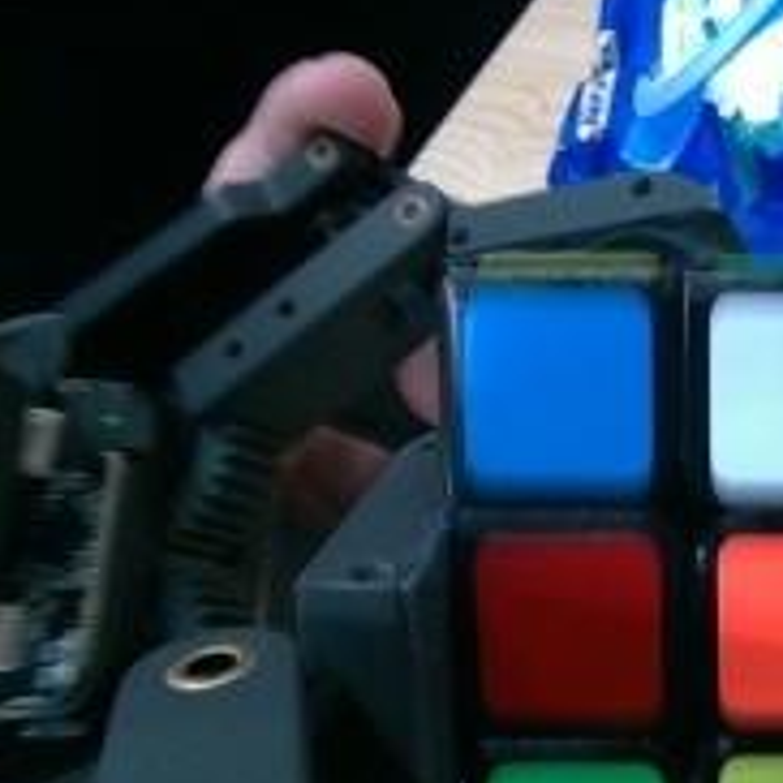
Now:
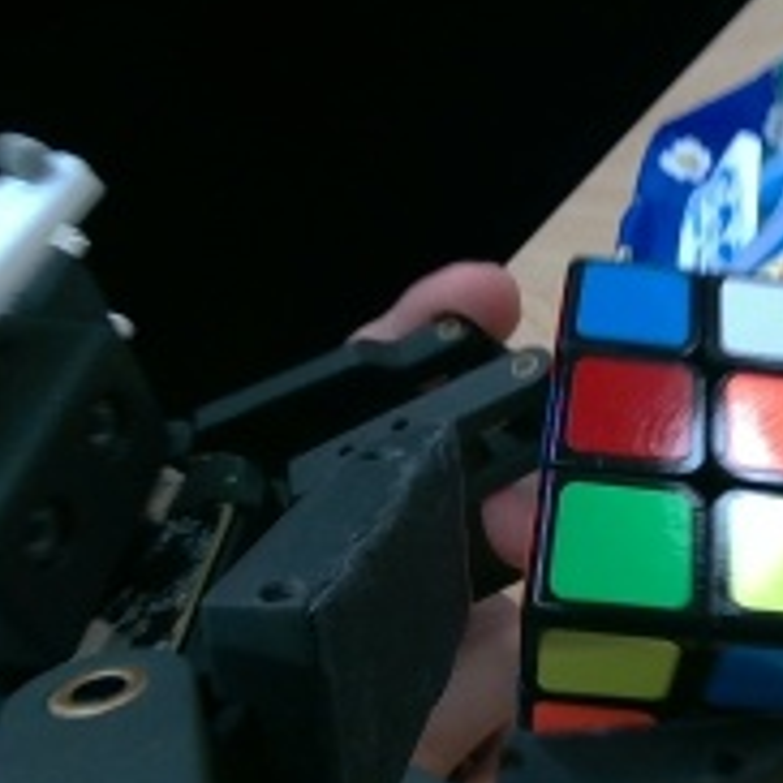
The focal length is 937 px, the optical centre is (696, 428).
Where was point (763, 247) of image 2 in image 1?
[748, 20]
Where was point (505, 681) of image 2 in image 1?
hidden
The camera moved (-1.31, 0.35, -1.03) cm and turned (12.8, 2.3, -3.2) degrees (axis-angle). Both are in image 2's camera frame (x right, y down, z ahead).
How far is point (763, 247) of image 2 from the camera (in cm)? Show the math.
Same point in image 1: (748, 20)
Lens distortion: small
Corrected for the turn = (748, 20) rotated by (-12.8, -2.3, 3.2) degrees = (724, 253)
Disparity in x = 724 - 763 = -39 px
Pixels from centre = 724 - 696 = 28 px
Depth = (focal length * move right - pixels from centre * move ahead) / disparity = (937 * (-1.31) - 28 * (-1.03)) / (-39) = (-1227.47 - (-28.84)) / (-39) = -1198.63 / (-39) = 30.7 cm
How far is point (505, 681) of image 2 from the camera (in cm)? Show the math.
Same point in image 1: hidden, so can't triangulate
Depth by eye ≈ 18.3 cm
